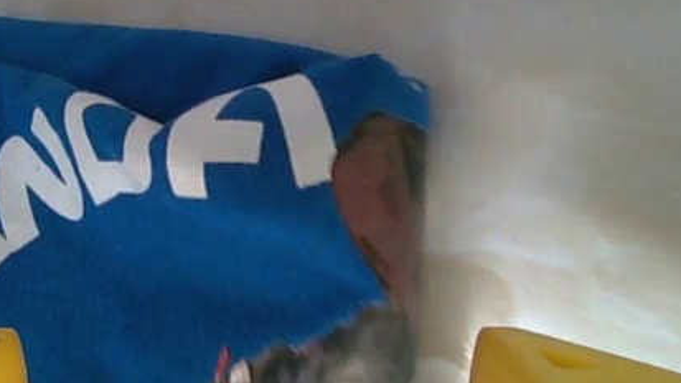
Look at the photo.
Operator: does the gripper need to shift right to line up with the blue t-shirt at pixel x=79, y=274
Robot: no
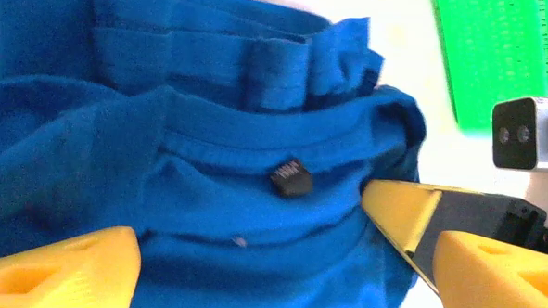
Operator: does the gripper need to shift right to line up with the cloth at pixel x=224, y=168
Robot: no
